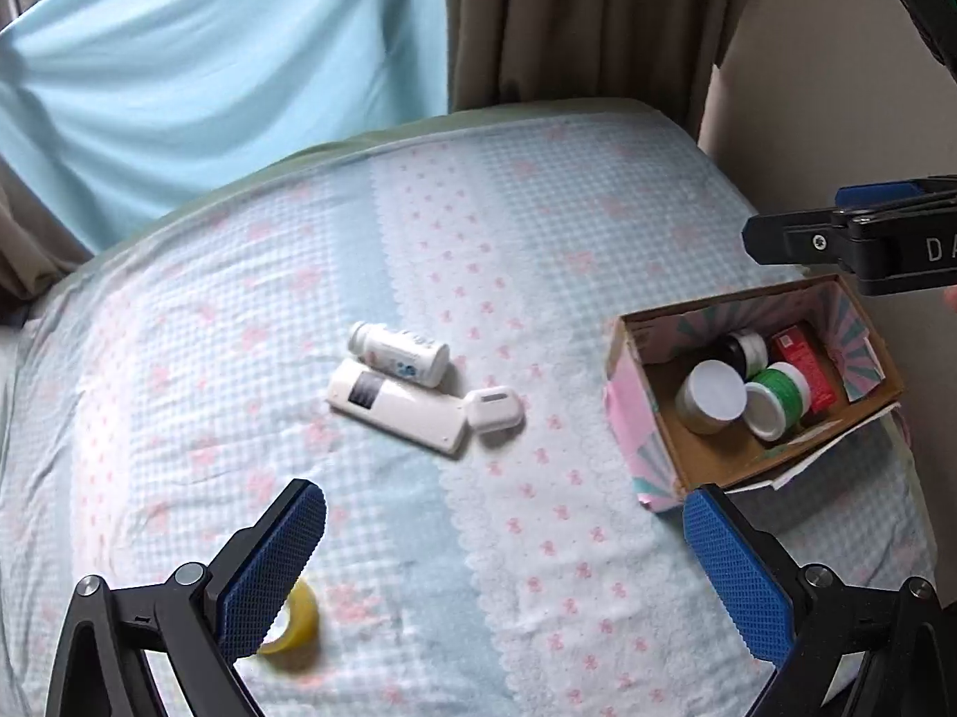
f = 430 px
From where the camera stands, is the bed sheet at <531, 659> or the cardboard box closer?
The bed sheet is closer to the camera.
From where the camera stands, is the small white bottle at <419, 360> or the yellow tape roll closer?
The yellow tape roll is closer to the camera.
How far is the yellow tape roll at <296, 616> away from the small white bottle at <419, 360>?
Around 281 mm.
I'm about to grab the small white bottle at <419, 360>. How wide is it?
Looks like 47 mm.
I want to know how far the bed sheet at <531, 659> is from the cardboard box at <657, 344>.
Approximately 333 mm.
